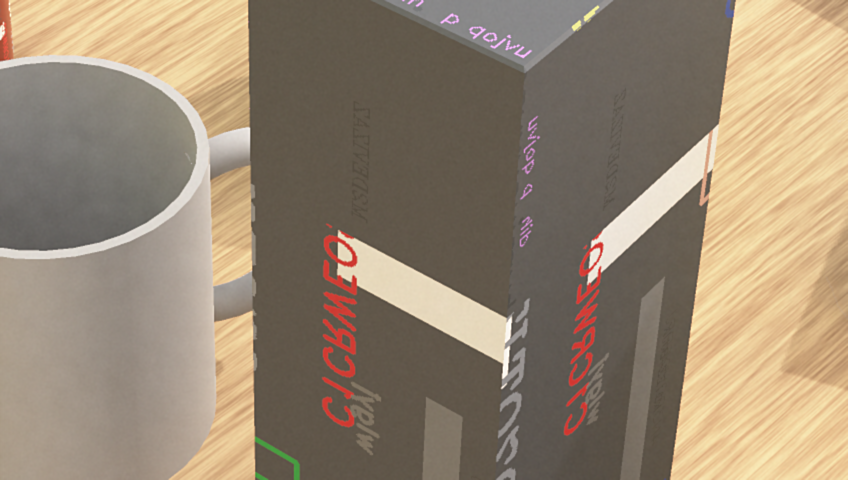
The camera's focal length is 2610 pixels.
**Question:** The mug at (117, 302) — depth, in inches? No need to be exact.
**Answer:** 25

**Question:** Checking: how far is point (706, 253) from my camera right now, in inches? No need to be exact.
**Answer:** 30

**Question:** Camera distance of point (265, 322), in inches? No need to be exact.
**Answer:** 22

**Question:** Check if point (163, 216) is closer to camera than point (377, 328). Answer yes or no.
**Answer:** No

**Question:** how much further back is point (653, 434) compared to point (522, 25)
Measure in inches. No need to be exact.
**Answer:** 5

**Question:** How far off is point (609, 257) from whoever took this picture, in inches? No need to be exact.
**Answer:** 22

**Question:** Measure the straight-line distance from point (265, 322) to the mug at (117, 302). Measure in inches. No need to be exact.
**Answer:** 3

